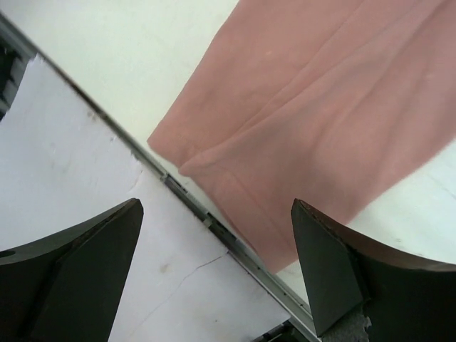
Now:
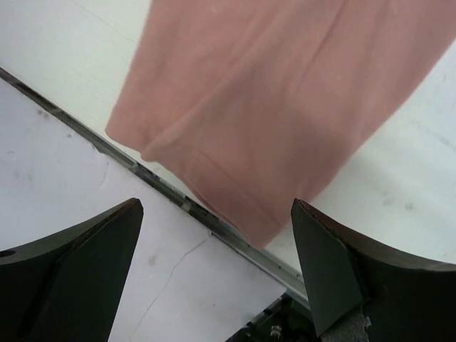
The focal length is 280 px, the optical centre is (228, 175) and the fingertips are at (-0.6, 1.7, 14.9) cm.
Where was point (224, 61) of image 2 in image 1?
[270, 99]
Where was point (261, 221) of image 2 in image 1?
[277, 248]
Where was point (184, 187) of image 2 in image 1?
[212, 205]
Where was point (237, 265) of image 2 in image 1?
[246, 285]
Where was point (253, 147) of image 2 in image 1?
[283, 179]
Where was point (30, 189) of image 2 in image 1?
[63, 182]
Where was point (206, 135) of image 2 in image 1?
[242, 162]
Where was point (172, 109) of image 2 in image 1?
[215, 133]
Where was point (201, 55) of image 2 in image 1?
[250, 90]
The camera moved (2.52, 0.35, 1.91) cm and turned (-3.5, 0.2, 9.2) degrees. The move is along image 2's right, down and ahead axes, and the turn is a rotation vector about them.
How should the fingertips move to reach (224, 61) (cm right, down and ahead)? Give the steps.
Same point in image 1: (270, 99)
Lens distortion: small
Corrected for the turn = (270, 99) rotated by (3.5, -0.2, -9.2) degrees = (255, 75)
Disparity in x = 255 - 224 = 31 px
Pixels from centre = 255 - 228 = 27 px
Depth = (focal length · move right - pixels from centre · move ahead) / disparity = (280 · 2.52 - 27 · 1.91) / 31 = (705.6 - 51.57) / 31 = 654.03 / 31 = 21.1 cm
Right of the camera = (x - centre x) · depth / focal length = (224 - 228) · 21.1 / 280 = -0.3 cm
Down from the camera = (y - centre y) · depth / focal length = (61 - 175) · 21.1 / 280 = -8.6 cm
From the fingertips = (right, down, depth) - fingertips = (-0.3, -8.6, 21.1) - (-0.6, 1.7, 14.9) = (0.3, -10.3, 6.2) cm
Between the fingers? no
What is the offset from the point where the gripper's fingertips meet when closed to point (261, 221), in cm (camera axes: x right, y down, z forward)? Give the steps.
Same point in image 1: (277, 248)
Lens distortion: small
Corrected for the turn = (277, 248) rotated by (3.5, -0.2, -9.2) degrees = (285, 222)
Disparity in x = 285 - 261 = 24 px
Pixels from centre = 285 - 228 = 57 px
Depth = (focal length · move right - pixels from centre · move ahead) / disparity = (280 · 2.52 - 57 · 1.91) / 24 = (705.6 - 108.87) / 24 = 596.73 / 24 = 24.9 cm
Right of the camera = (x - centre x) · depth / focal length = (261 - 228) · 24.9 / 280 = 2.9 cm
Down from the camera = (y - centre y) · depth / focal length = (221 - 175) · 24.9 / 280 = 4.1 cm
From the fingertips = (right, down, depth) - fingertips = (2.9, 4.1, 24.9) - (-0.6, 1.7, 14.9) = (3.5, 2.4, 10.0) cm
Between the fingers? no
